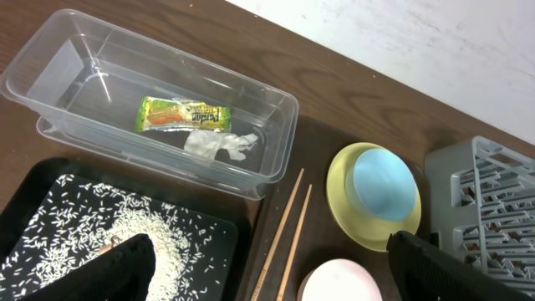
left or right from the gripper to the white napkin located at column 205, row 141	Left.
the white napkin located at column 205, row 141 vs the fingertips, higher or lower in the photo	Higher.
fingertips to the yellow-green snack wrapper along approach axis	32.0 cm.
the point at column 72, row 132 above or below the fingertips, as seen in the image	Above.
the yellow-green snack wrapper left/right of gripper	Left.
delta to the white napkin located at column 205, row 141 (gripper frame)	9.2 cm to the left; 8.7 cm down; 28.5 cm forward.
